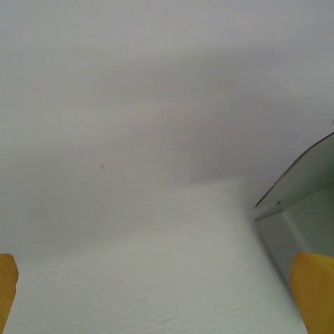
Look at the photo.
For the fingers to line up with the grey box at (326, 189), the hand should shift 20.0 cm right.
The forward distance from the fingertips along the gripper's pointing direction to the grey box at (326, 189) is 19.5 cm.
